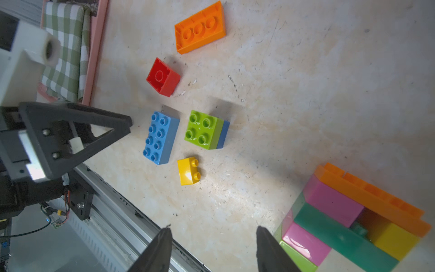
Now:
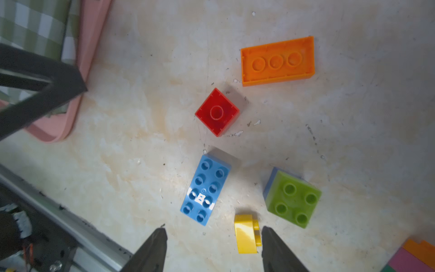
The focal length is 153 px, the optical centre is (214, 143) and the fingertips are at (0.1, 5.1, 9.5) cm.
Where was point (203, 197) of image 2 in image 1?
[155, 142]
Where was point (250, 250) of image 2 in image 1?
[188, 182]
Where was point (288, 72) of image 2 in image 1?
[206, 34]
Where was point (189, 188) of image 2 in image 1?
[147, 136]
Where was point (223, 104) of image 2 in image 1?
[162, 69]
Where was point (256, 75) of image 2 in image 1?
[186, 42]
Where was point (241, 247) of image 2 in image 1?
[182, 180]
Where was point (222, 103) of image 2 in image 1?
[161, 68]
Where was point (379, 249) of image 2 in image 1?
[294, 177]
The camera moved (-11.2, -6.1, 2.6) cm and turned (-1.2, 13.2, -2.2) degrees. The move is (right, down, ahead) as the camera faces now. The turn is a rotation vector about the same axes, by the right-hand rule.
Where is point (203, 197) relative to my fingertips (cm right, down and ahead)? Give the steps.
Match in image 1: (155, 142)
Lens distortion: small
Corrected for the turn = (155, 142) rotated by (1.2, -13.2, 2.2) degrees = (110, 135)
Shift in x = 110 - 203 = -93 px
Pixels from centre = 110 - 214 = -104 px
Depth = (focal length * move right - pixels from centre * move ahead) / shift = (153 * (-11.2) - (-104) * 2.6) / (-93) = (-1713.6 - (-270.4)) / (-93) = -1443.2 / (-93) = 15.5 cm
Right of the camera: about -1.1 cm
Down from the camera: about 5.1 cm
Offset = (right, down, depth) - fingertips = (-1.1, 5.1, 15.5) - (0.1, 5.1, 9.5) = (-1.2, 0.0, 6.0) cm
Is that point where the fingertips would close? no
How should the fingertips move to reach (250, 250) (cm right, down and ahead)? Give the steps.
Match in image 1: (188, 182)
Lens distortion: small
Corrected for the turn = (188, 182) rotated by (1.2, -13.2, 2.2) degrees = (148, 179)
Shift in x = 148 - 250 = -102 px
Pixels from centre = 148 - 214 = -66 px
Depth = (focal length * move right - pixels from centre * move ahead) / shift = (153 * (-11.2) - (-66) * 2.6) / (-102) = (-1713.6 - (-171.6)) / (-102) = -1542 / (-102) = 15.1 cm
Right of the camera: about 3.6 cm
Down from the camera: about 9.8 cm
Offset = (right, down, depth) - fingertips = (3.6, 9.8, 15.1) - (0.1, 5.1, 9.5) = (3.5, 4.7, 5.6) cm
Is that point where the fingertips would close? no
